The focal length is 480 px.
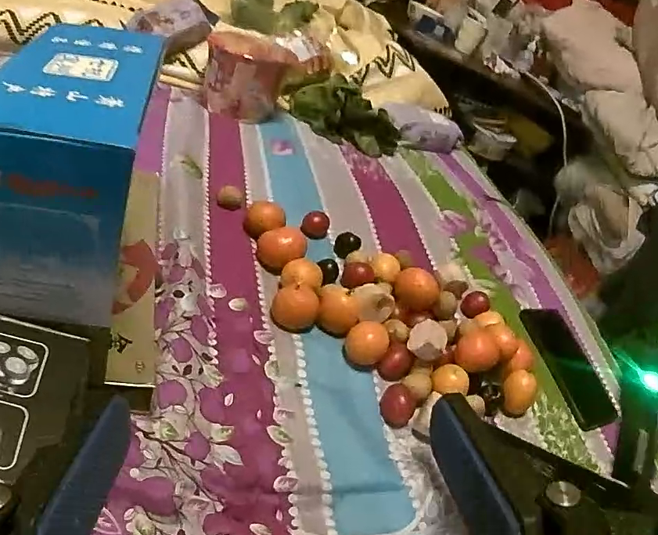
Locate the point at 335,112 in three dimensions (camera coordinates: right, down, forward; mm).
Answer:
(12, -232, 697)

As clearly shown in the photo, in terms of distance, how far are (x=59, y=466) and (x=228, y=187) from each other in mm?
432

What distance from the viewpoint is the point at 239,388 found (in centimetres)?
32.6

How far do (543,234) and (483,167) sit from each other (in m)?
0.369

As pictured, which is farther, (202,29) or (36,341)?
(202,29)

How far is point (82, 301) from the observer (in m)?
0.205

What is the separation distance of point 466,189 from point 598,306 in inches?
33.79

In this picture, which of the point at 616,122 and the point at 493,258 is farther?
the point at 616,122

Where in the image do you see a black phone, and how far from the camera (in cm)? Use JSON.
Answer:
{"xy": [569, 366], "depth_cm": 48.2}

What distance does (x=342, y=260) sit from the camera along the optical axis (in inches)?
19.49

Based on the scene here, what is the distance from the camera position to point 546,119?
1.417 m

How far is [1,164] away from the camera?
15.1cm

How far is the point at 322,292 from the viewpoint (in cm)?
40.8

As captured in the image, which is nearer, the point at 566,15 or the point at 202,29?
the point at 202,29

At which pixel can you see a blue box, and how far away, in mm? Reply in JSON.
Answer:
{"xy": [52, 167], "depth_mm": 159}

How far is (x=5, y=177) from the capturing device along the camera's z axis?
0.507 feet

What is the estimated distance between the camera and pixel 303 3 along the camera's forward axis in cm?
83.4

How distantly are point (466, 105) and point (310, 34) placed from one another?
2.538 ft

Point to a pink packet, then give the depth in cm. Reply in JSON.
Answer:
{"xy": [248, 81], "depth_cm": 60.5}

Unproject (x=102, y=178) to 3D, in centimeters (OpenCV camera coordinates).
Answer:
(-8.7, -3.5, 16.9)
